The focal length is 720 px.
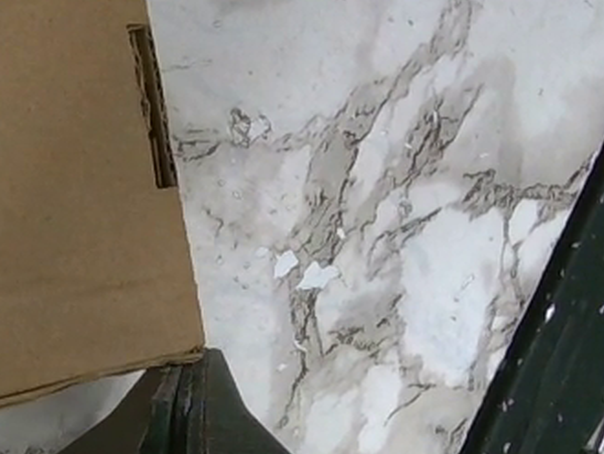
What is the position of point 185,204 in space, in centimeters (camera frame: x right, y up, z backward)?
(-3.1, 0.6, -18.8)

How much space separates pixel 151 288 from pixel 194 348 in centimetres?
1.4

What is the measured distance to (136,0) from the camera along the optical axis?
13.0 cm

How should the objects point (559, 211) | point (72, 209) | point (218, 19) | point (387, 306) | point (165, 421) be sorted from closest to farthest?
1. point (165, 421)
2. point (72, 209)
3. point (218, 19)
4. point (387, 306)
5. point (559, 211)

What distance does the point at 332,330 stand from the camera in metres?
0.21

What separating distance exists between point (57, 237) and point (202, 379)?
0.114 ft

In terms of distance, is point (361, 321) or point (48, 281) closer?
point (48, 281)

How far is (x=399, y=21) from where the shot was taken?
0.23 meters

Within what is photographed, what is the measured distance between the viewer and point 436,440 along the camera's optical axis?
0.22 m

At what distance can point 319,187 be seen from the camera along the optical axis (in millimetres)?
209

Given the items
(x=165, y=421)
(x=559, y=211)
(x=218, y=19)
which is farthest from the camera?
(x=559, y=211)

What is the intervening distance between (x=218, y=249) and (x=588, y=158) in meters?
0.14

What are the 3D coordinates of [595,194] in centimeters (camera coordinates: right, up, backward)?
(10.3, 1.1, -26.6)

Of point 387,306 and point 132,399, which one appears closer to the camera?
point 132,399

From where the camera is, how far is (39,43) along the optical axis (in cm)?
12.1

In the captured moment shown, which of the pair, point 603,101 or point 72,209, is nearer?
point 72,209

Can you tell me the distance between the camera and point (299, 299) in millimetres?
203

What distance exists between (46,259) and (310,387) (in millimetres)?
104

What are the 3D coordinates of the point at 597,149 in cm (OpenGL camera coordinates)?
(10.3, 2.7, -26.7)

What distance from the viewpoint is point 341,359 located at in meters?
0.21

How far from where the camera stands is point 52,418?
0.17 metres

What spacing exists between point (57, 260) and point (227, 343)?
80 mm

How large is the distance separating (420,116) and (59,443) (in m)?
0.14
